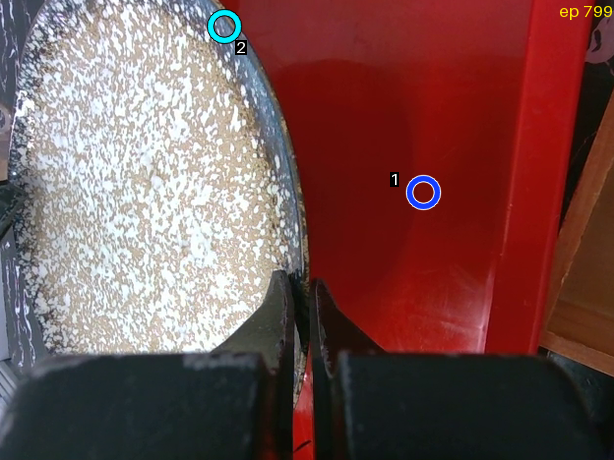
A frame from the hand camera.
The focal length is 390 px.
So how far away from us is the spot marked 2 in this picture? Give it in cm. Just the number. 13.8
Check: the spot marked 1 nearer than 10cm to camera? no
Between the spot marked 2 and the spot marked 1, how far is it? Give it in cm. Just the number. 12.2
